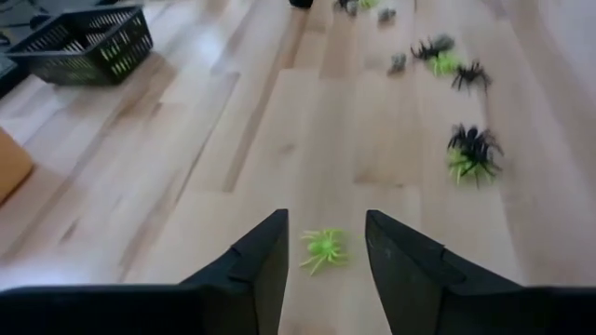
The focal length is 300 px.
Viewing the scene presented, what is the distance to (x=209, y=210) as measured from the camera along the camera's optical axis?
21.8cm

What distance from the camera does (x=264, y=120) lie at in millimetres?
268

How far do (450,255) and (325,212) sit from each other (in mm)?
128

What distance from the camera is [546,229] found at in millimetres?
162

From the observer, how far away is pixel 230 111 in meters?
0.287

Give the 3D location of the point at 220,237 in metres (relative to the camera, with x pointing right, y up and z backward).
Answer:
(-0.054, -0.045, -0.202)

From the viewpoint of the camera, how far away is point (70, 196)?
25.9 cm

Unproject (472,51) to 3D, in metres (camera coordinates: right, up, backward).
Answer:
(0.155, 0.107, -0.269)

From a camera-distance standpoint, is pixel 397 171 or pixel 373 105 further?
pixel 373 105

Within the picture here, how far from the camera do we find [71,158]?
293 millimetres

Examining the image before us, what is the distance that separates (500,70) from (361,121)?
12.4 centimetres

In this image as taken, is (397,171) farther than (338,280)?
Yes

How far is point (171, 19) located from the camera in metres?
0.469

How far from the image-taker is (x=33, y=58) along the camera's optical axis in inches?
13.95

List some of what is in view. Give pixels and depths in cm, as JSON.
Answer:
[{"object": "tiny yellow-green plastic spider", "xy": [322, 248], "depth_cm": 18.1}]

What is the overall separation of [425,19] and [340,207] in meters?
0.245

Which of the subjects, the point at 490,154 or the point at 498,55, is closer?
the point at 490,154

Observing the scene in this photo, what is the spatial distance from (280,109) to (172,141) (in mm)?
104
